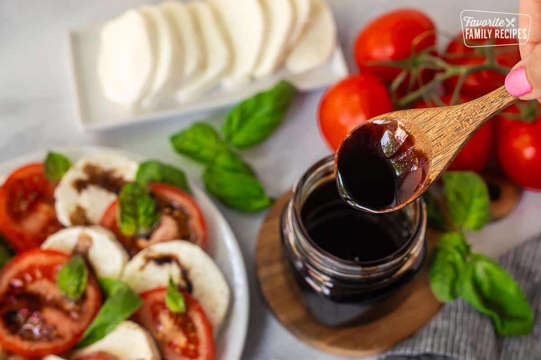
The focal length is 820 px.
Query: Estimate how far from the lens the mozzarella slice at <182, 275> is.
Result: 502 millimeters
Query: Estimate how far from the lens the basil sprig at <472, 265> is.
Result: 505 millimeters
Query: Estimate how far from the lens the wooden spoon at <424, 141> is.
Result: 408 millimeters
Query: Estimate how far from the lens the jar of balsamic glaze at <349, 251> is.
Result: 477 millimeters
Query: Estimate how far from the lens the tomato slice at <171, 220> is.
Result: 518 millimeters
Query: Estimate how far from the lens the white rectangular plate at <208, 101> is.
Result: 583 millimeters
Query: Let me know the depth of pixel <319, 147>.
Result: 590 millimeters
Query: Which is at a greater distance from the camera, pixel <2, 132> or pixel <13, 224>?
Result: pixel <2, 132>
